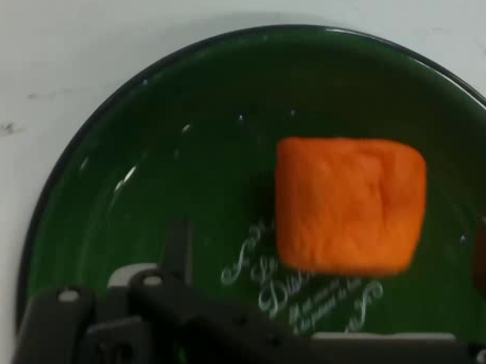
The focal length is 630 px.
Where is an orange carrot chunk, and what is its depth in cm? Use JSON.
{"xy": [350, 204], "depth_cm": 24.4}
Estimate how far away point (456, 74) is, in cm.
31.5
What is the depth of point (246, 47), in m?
0.303
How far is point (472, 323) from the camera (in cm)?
28.4
